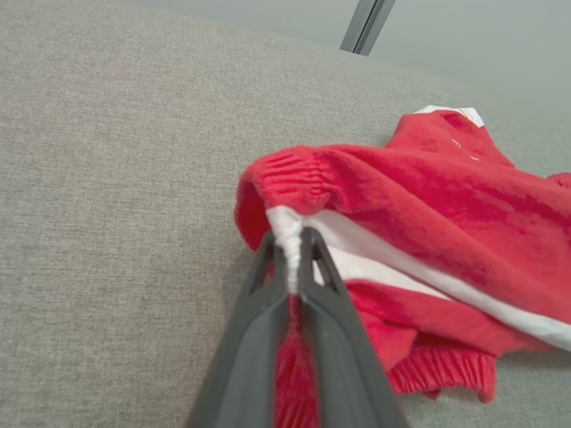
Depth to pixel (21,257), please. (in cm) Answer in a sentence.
Measured from the camera, pixel (21,257) is 14.9 cm away.
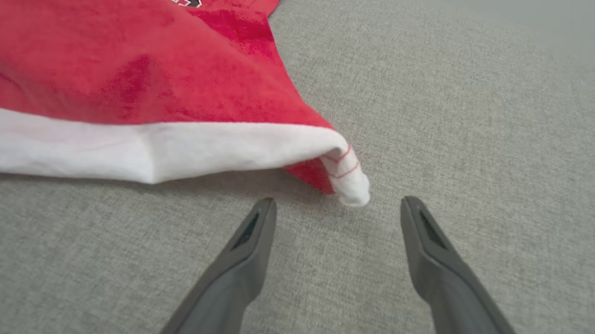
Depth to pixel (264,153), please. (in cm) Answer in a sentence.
Measured from the camera, pixel (264,153) is 9.8 cm away.
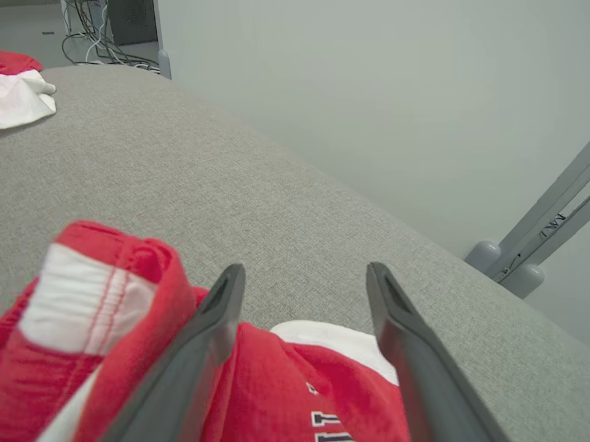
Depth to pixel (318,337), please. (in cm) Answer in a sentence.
Measured from the camera, pixel (318,337) is 15.3 cm away.
